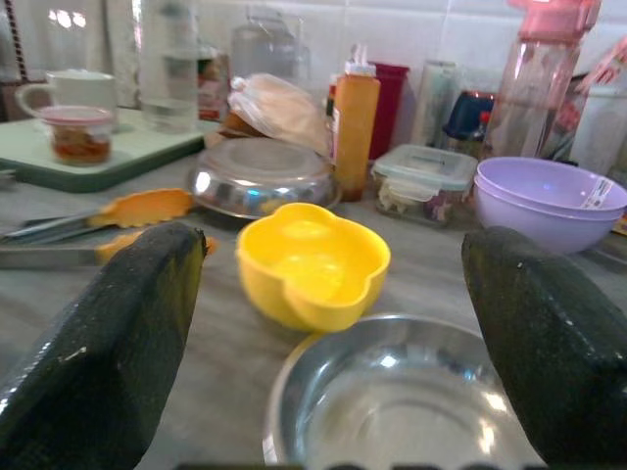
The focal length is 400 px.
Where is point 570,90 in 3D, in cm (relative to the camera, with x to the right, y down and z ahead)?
(36.6, -19.7, 56.9)

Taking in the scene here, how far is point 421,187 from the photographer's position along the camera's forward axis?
0.441 meters

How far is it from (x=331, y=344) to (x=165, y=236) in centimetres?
17.4

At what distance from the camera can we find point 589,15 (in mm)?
445

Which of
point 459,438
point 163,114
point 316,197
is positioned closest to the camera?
point 459,438

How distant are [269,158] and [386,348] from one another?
277 mm

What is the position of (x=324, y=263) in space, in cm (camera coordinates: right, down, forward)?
(0.8, 2.9, 33.1)

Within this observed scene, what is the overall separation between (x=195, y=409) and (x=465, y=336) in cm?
16.7

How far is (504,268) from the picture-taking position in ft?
0.256

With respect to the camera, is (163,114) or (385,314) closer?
(385,314)

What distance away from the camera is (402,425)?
218mm

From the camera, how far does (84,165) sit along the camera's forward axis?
48.4 cm

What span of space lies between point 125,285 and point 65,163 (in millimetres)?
504

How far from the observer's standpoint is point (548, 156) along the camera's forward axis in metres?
0.594

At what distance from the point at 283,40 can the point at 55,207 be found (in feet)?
1.802

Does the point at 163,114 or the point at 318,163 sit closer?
the point at 318,163

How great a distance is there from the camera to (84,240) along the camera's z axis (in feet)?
1.199

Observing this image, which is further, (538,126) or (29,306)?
(538,126)

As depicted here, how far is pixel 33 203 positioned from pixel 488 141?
1.808 ft

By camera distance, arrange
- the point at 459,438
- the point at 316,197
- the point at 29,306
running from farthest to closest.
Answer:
1. the point at 316,197
2. the point at 29,306
3. the point at 459,438

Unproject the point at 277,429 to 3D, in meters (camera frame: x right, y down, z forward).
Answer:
(-0.017, 0.091, 0.180)

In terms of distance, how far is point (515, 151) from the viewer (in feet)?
1.710

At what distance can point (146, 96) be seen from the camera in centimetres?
65.5
